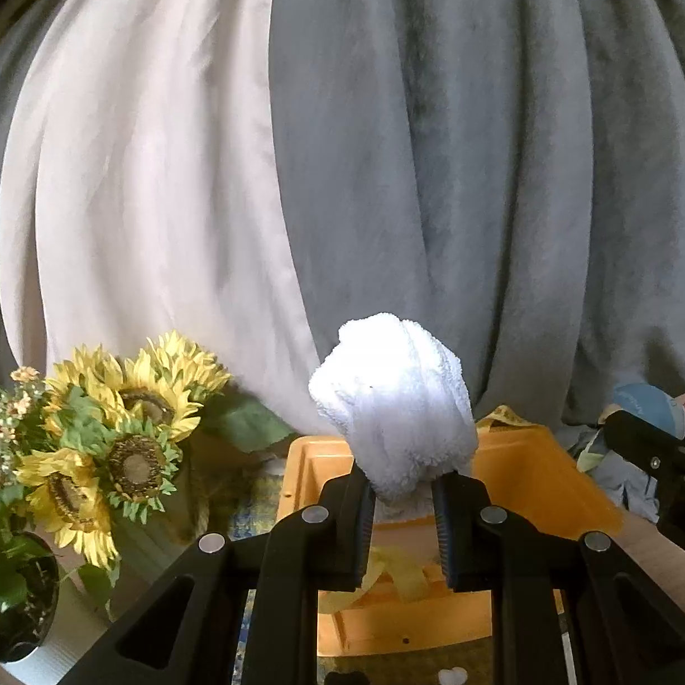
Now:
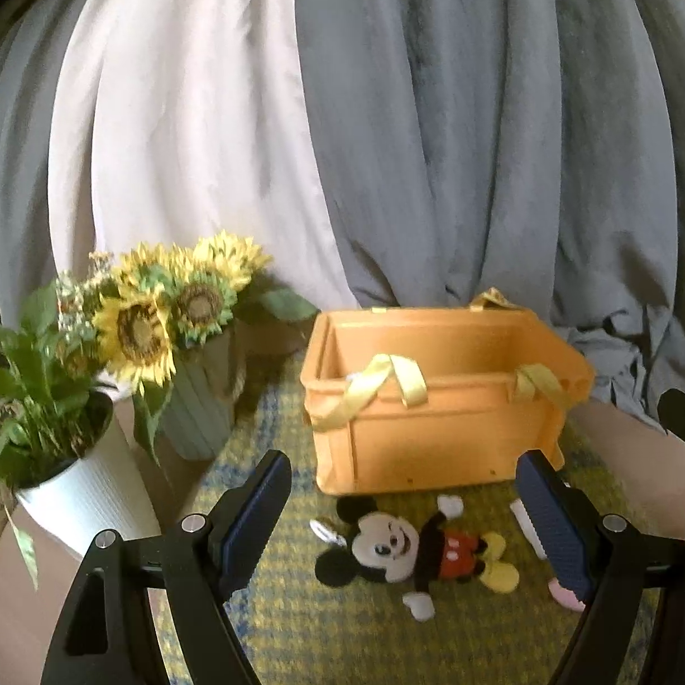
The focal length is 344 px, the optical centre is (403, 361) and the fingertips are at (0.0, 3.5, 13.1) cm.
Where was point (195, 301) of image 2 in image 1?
[130, 461]
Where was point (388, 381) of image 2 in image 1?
[382, 583]
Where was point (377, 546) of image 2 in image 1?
out of view
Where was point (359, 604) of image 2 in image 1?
out of view
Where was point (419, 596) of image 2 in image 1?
out of view
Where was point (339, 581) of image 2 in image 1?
out of view
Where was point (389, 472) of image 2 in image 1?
[383, 636]
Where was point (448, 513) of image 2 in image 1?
out of view
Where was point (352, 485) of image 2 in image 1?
[340, 651]
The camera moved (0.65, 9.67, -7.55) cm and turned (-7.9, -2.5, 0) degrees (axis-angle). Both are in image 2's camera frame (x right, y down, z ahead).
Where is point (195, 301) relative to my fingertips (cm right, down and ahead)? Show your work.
Match in image 1: (130, 461)
Lens distortion: too large to triangulate
Depth by eye ~ 26.5 cm
Right of the camera ~ -18.7 cm
Down from the camera ~ -5.4 cm
Offset = (right, down, depth) - fingertips = (-18.7, -5.4, 26.5) - (0.0, 3.5, 13.1) = (-18.7, -8.9, 13.4) cm
Would closing now pinch that exact spot? no
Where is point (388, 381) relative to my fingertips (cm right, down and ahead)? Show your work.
Match in image 1: (382, 583)
Lens distortion: too large to triangulate
Depth by eye ~ 28.1 cm
Right of the camera = (x - centre x) * depth / focal length = (388 - 403) * 28.1 / 344 = -1.2 cm
Down from the camera = (y - centre y) * depth / focal length = (381 - 361) * 28.1 / 344 = 1.6 cm
Offset = (right, down, depth) - fingertips = (-1.2, 1.6, 28.1) - (0.0, 3.5, 13.1) = (-1.2, -1.9, 15.0) cm
Would closing now pinch that exact spot? no
